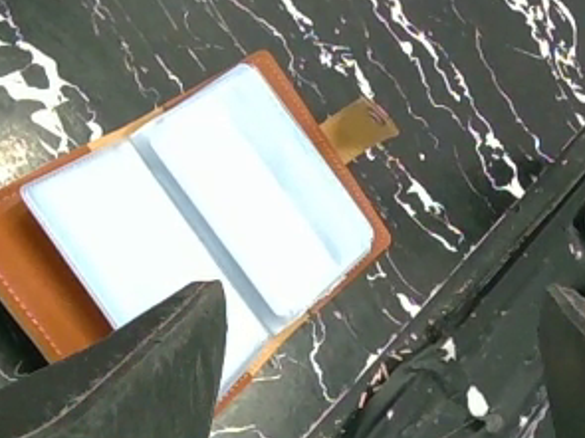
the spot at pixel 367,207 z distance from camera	0.35 m.
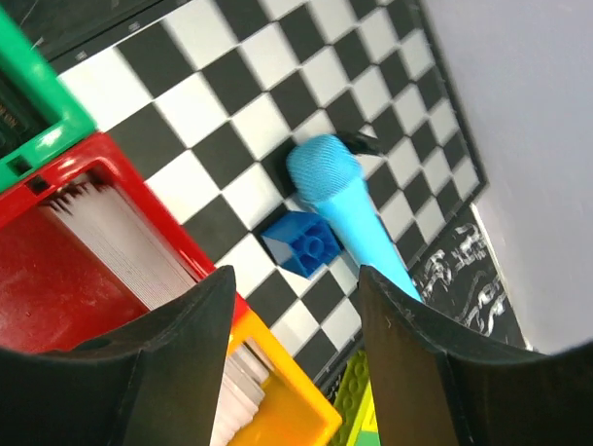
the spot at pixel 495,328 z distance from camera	0.52 m.
